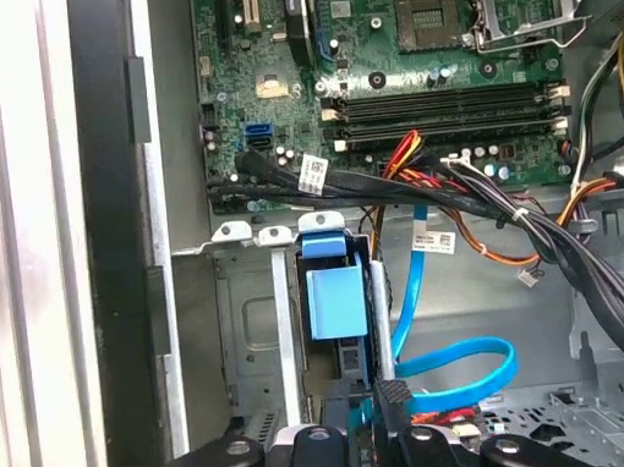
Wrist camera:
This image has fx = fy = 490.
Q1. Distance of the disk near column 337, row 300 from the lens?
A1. around 18.4 cm

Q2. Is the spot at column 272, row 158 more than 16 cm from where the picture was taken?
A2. yep

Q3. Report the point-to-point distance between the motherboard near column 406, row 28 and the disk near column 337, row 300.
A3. around 21.8 cm

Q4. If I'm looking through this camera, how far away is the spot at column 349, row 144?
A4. around 30.3 cm

